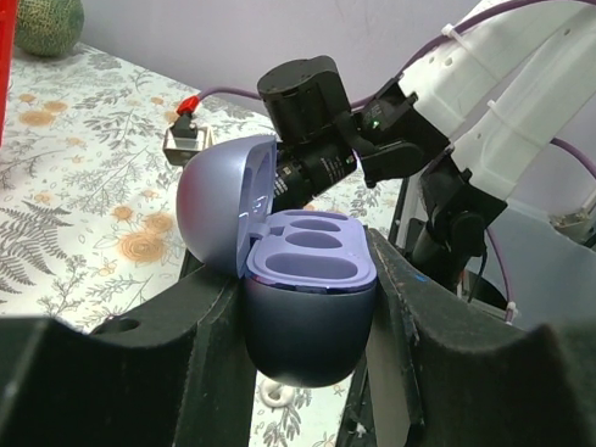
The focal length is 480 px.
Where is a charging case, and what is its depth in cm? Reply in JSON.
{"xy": [304, 266], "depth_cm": 10.1}
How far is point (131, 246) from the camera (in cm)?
47.2
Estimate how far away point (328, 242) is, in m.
0.116
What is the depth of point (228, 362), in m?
0.088
